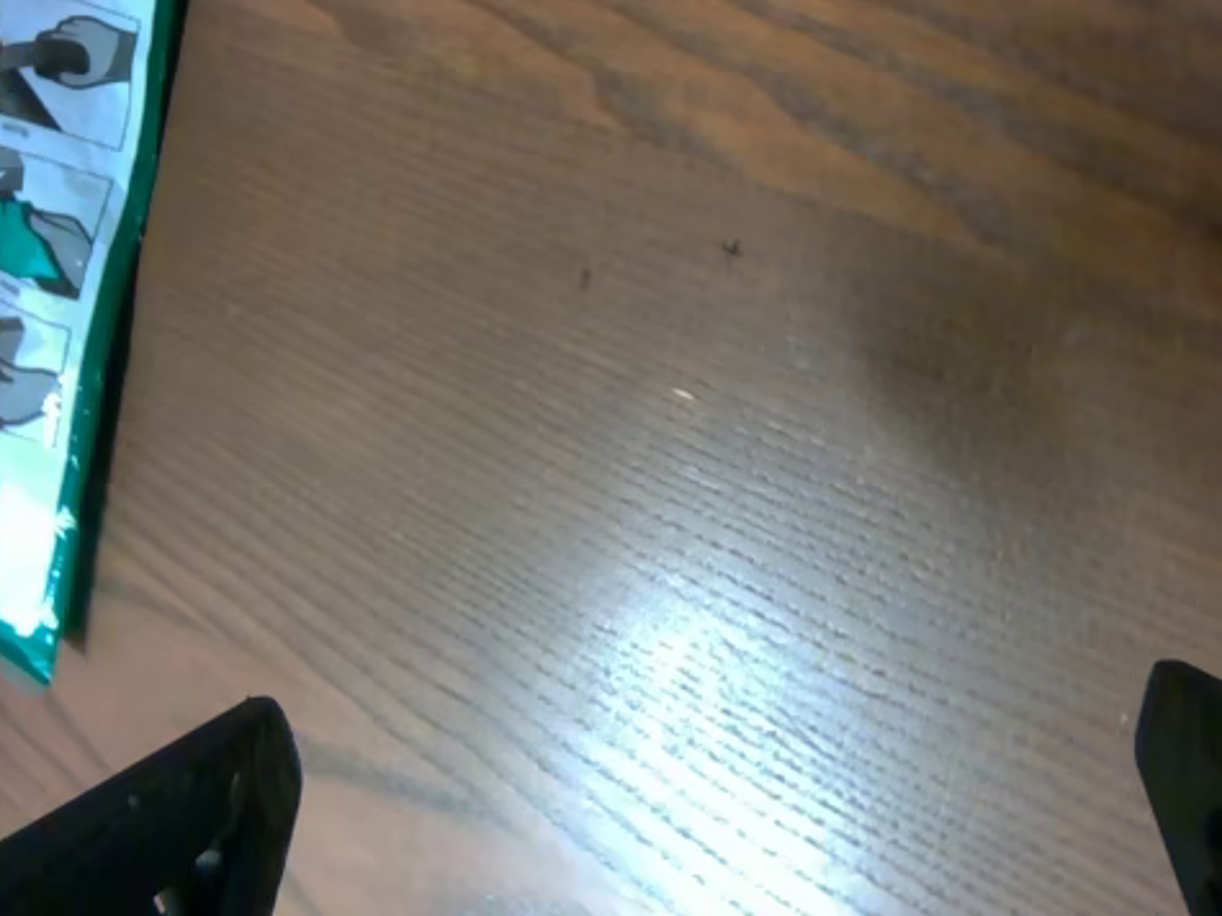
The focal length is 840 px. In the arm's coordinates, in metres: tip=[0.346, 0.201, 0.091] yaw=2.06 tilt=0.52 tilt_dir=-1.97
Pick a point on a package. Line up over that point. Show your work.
Package: at (14, 219)
Going straight down, the gripper lands at: (846, 589)
Offset right in the image ~ -0.254 m
Offset up in the image ~ 0.098 m
Image right, in the arm's axes = (cos(yaw), sin(yaw)) = (cos(2.06), sin(2.06)) = (-0.470, 0.883)
Image up, in the arm's axes = (-sin(yaw), cos(yaw)) = (-0.883, -0.470)
Move = offset right * image right + offset up * image up = -0.254 * (-0.470, 0.883) + 0.098 * (-0.883, -0.470) = (0.033, -0.270) m
Goal = tip + move = (0.346, 0.201) + (0.033, -0.270) = (0.379, -0.069) m
Distance to move = sqrt(0.033**2 + (-0.270)**2) = 0.272 m
Already lined up (within 0.02 m)? 0.272 >= 0.02, so no
